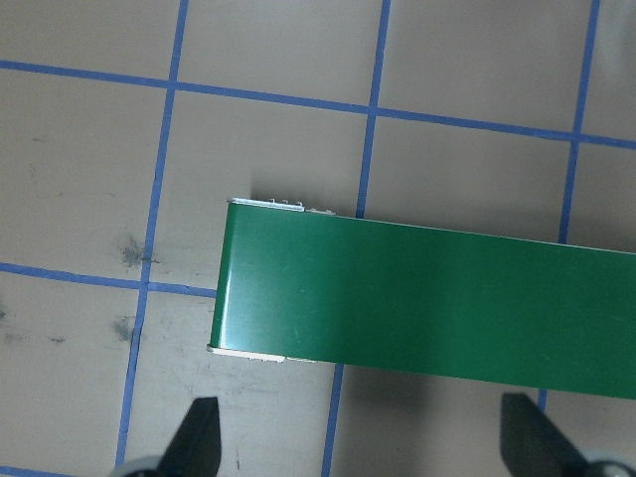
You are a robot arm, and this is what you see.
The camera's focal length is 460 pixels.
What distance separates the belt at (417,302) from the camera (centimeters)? About 47.1cm
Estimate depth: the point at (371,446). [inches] About 21.2in
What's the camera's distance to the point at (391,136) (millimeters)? About 547mm
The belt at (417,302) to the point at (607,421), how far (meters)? About 0.292m
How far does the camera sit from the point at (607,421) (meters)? About 0.540m
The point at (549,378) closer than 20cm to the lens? No
